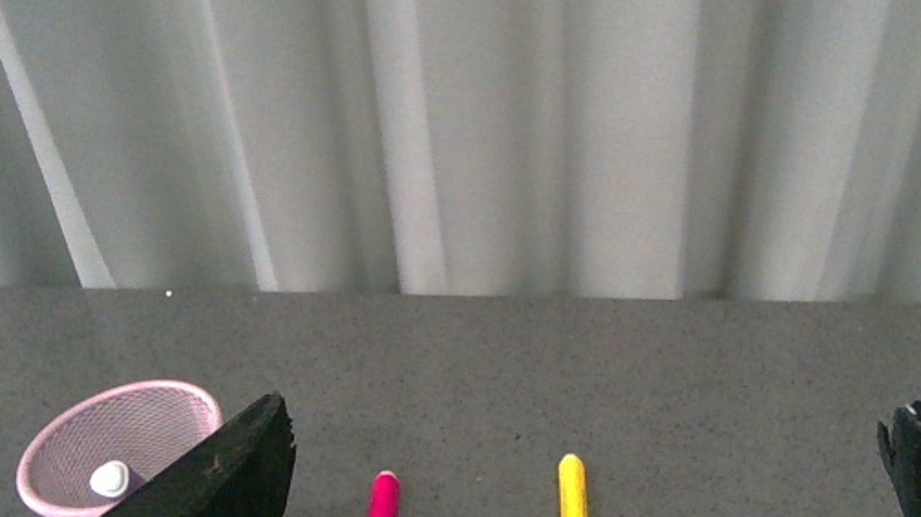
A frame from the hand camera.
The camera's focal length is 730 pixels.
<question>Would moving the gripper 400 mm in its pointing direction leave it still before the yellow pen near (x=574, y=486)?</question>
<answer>Nope</answer>
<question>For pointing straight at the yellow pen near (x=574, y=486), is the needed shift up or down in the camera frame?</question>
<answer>down</answer>
